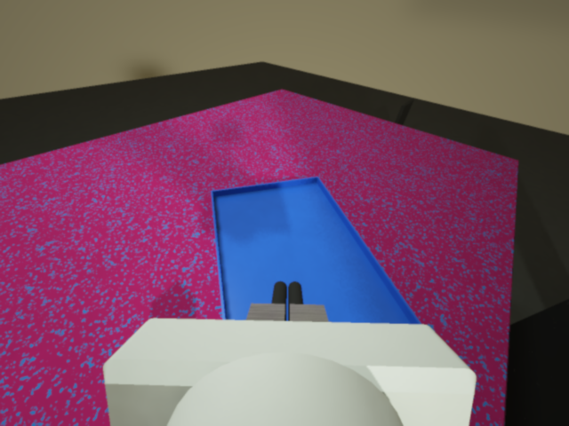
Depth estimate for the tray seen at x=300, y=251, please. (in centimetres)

27 cm

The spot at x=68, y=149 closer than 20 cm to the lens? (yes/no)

no

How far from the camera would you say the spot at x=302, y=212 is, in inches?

13 in

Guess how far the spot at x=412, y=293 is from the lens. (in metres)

0.24 m

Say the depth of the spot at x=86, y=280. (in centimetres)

23 cm

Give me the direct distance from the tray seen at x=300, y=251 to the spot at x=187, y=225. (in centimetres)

16 cm

